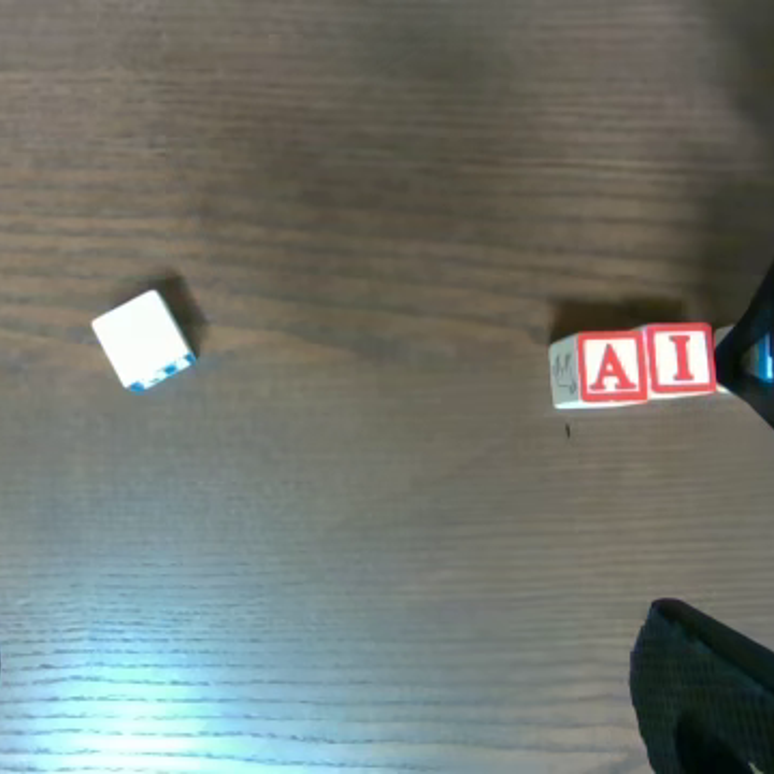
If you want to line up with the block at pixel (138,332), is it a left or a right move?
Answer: left
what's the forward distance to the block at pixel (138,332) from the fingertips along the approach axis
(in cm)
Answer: 19.2 centimetres
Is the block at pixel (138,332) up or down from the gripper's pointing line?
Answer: down
